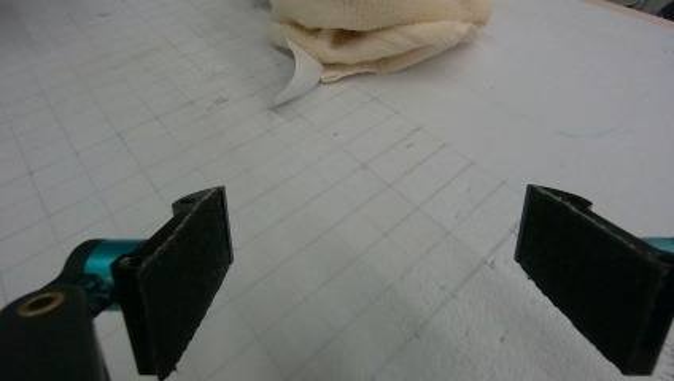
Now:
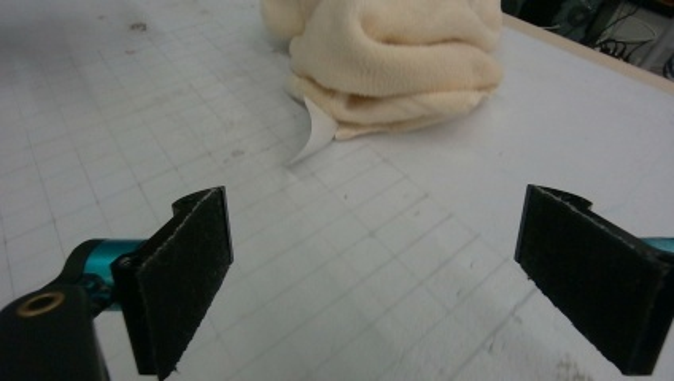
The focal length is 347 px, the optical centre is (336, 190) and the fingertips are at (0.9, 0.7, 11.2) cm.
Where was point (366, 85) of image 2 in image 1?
[349, 17]
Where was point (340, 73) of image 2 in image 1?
[322, 5]
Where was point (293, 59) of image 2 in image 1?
[274, 8]
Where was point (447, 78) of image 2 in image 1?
[434, 7]
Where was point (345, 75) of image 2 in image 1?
[327, 6]
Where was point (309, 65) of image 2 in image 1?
[290, 6]
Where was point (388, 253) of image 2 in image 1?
[383, 182]
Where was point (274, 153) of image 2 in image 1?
[259, 98]
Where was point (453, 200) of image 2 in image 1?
[447, 131]
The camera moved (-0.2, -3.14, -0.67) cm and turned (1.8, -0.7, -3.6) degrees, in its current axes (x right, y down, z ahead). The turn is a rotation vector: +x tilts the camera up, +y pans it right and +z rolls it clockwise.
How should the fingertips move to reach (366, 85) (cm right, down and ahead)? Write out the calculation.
Match in image 1: (349, 17)
Lens distortion: small
With the camera's turn undone = (349, 17) rotated by (-1.8, 0.7, 3.6) degrees = (363, 32)
Shift in y = 32 - 85 = -53 px
Pixels from centre = 32 - 190 = -158 px
Depth = (focal length · move down - pixels from centre · move ahead) / shift = (347 · (-3.14) - (-158) · (-0.67)) / (-53) = (-1089.58 - 105.86) / (-53) = -1195.44 / (-53) = 22.6 cm
Right of the camera = (x - centre x) · depth / focal length = (366 - 336) · 22.6 / 347 = 2.0 cm
Down from the camera = (y - centre y) · depth / focal length = (85 - 190) · 22.6 / 347 = -6.8 cm
Offset = (right, down, depth) - fingertips = (2.0, -6.8, 22.6) - (0.9, 0.7, 11.2) = (1.1, -7.5, 11.4) cm
Between the fingers? no
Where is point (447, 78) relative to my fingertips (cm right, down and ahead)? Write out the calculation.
Match in image 1: (434, 7)
Lens distortion: small
With the camera's turn undone = (434, 7) rotated by (-1.8, 0.7, 3.6) degrees = (448, 27)
Shift in y = 27 - 78 = -51 px
Pixels from centre = 27 - 190 = -163 px
Depth = (focal length · move down - pixels from centre · move ahead) / shift = (347 · (-3.14) - (-163) · (-0.67)) / (-51) = (-1089.58 - 109.21) / (-51) = -1198.79 / (-51) = 23.5 cm
Right of the camera = (x - centre x) · depth / focal length = (447 - 336) · 23.5 / 347 = 7.5 cm
Down from the camera = (y - centre y) · depth / focal length = (78 - 190) · 23.5 / 347 = -7.6 cm
Offset = (right, down, depth) - fingertips = (7.5, -7.6, 23.5) - (0.9, 0.7, 11.2) = (6.6, -8.3, 12.3) cm
Between the fingers? no
